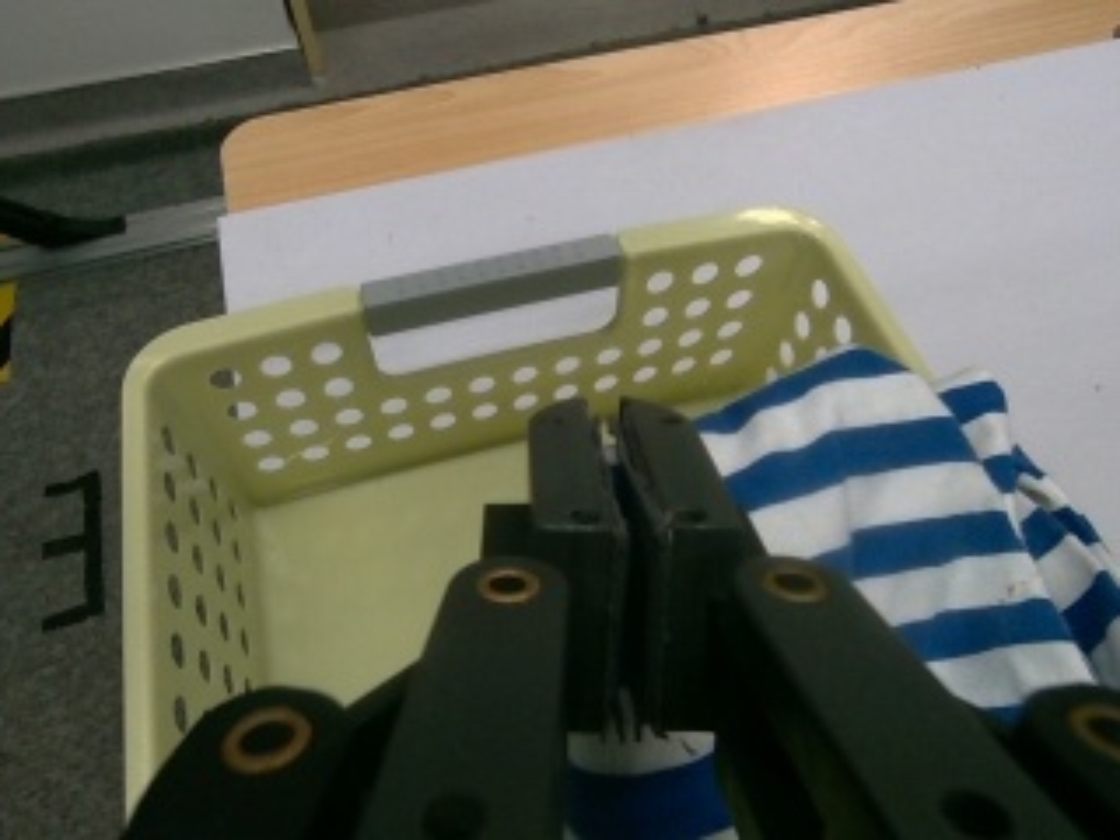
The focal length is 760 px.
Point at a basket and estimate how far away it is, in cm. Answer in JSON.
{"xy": [316, 467], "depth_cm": 26.4}
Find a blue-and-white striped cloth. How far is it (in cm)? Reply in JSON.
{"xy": [887, 484], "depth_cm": 12.5}
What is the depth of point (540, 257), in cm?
22.7
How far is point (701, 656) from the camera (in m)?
0.080
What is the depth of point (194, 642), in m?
0.190
